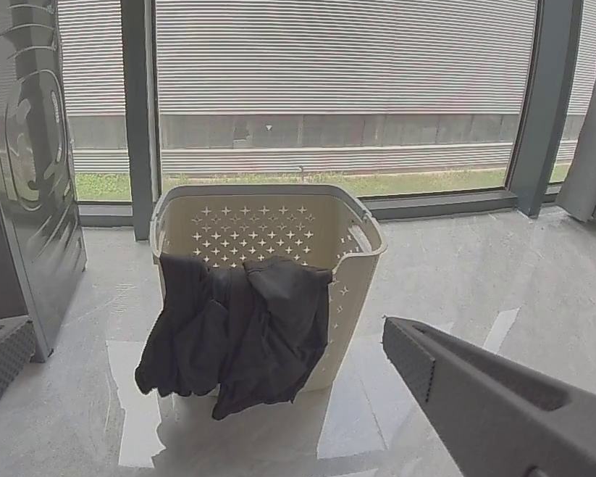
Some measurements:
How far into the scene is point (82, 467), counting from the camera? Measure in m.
About 0.559m.

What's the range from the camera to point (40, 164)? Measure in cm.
About 61.4cm.

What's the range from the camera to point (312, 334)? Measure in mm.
About 643mm.

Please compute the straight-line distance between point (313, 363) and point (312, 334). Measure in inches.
About 3.0in.

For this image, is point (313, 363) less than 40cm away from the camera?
No.

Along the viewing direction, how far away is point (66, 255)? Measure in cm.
About 80.0cm.

